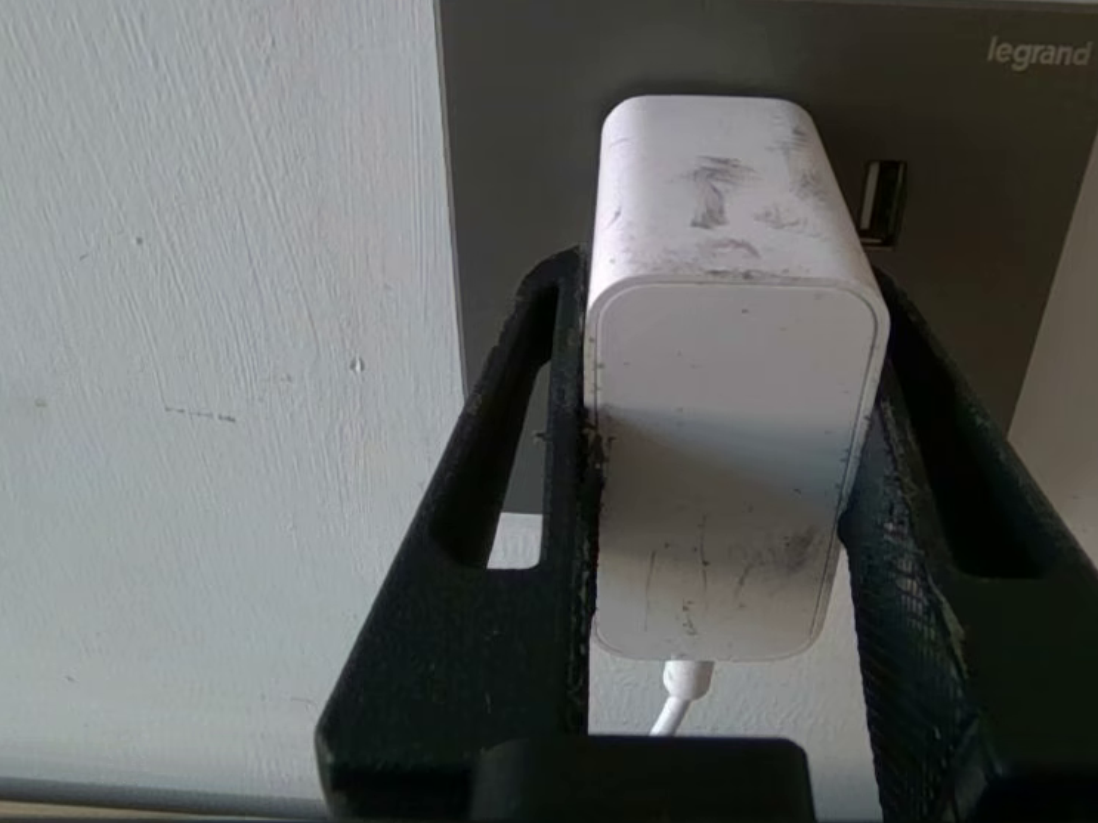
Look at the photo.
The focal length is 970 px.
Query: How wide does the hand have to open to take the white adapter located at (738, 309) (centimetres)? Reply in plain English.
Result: Edge to edge, the white adapter located at (738, 309) spans 2.9 cm.
